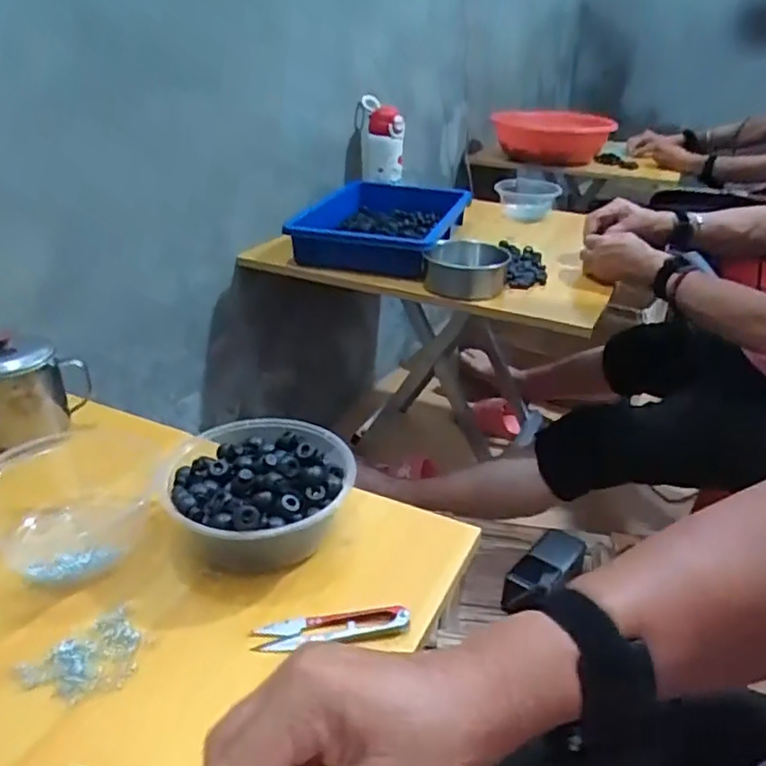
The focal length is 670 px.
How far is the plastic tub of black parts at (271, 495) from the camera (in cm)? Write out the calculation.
Endpoints: (165, 483), (354, 483)
Real span ≈ 14.7 cm
Span in pixels = 354 − 165 = 189 px
Distance from the camera = focal length × real span ÷ span in pixels = 670 × 14.7 ÷ 189 = 52.1 cm
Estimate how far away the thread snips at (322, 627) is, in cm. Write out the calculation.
Endpoints: (253, 636), (409, 612)
Real span ≈ 10.5 cm
Span in pixels = √((409 − 253)² + (636 − 612)²) = 158 px
Distance from the camera = focal length × real span ÷ span in pixels = 670 × 10.5 ÷ 158 = 44.5 cm
